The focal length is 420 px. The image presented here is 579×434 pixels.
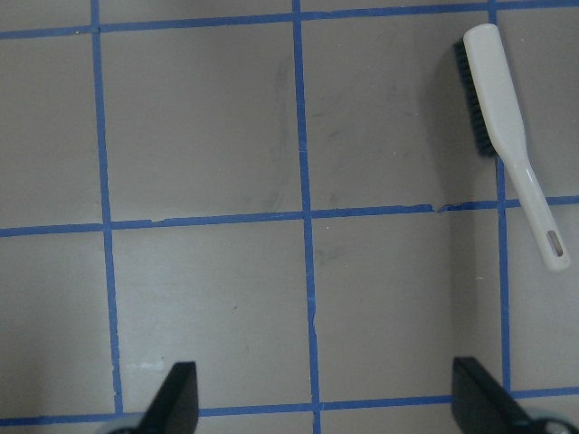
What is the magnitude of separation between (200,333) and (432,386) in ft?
0.975

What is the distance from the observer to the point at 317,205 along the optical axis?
1.681 feet

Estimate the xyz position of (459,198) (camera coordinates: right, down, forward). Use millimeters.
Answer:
(201, -19, 512)

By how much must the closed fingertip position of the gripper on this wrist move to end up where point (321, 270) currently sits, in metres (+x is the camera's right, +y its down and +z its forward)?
(0.022, 0.010, 0.356)

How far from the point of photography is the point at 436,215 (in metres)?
0.513

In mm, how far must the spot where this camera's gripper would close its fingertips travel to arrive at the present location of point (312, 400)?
401

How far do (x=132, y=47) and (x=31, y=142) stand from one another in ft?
0.554

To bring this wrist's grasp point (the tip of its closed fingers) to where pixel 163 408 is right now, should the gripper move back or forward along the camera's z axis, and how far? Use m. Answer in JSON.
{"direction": "back", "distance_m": 0.045}

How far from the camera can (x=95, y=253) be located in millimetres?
514

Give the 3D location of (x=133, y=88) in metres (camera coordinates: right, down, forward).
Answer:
(-0.195, -0.152, 0.505)

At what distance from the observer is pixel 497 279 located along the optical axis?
516mm

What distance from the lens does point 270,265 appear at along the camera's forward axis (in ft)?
1.690

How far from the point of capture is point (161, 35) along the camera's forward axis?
50.2 cm

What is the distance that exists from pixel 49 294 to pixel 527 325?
59.4 cm

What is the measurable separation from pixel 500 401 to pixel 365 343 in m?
0.420

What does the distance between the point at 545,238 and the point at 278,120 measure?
321 mm

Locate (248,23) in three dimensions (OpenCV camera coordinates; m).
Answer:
(-0.056, -0.230, 0.502)

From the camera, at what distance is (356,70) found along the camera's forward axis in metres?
0.505

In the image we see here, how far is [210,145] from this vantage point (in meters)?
0.508

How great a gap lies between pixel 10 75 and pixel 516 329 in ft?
2.274

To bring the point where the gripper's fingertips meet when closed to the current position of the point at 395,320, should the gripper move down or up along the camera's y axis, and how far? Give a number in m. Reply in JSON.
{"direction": "down", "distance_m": 0.072}

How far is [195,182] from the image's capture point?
1.674 ft
